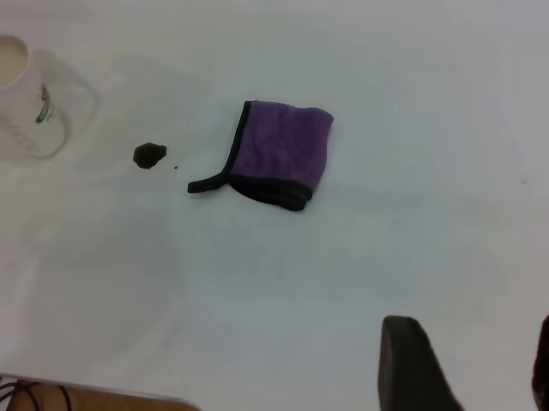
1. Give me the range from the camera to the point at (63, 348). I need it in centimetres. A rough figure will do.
50
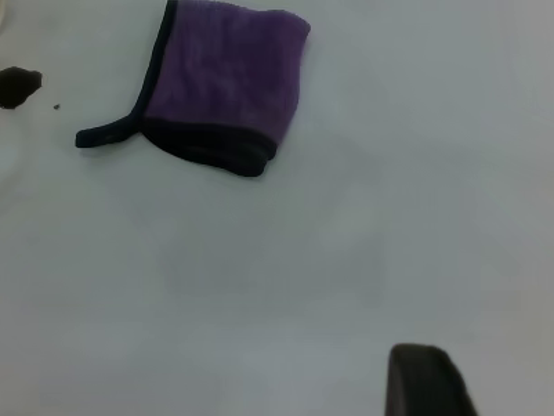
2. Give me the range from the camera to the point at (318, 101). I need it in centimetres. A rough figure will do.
59
